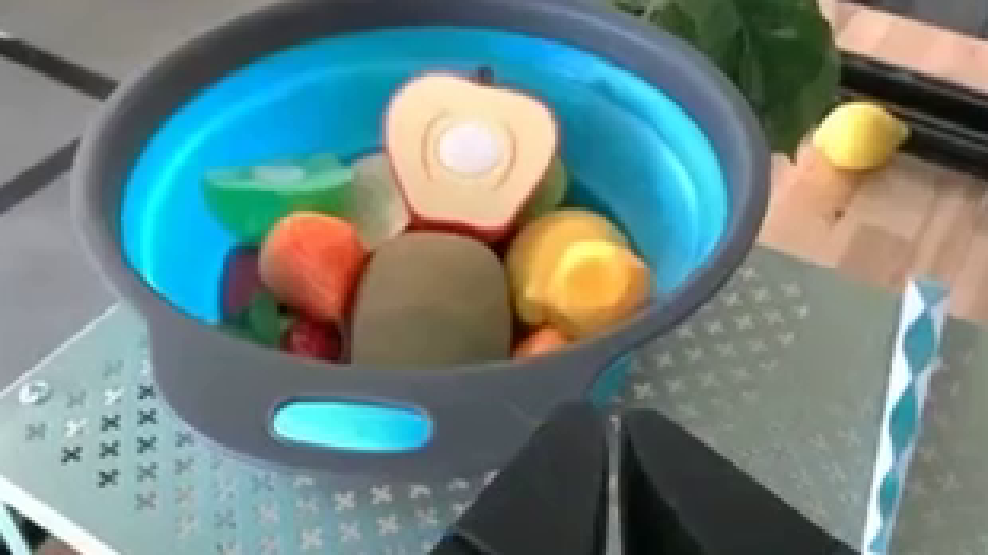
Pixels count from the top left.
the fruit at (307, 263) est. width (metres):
0.030
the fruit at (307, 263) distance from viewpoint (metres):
0.302
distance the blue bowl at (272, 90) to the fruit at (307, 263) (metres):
0.084
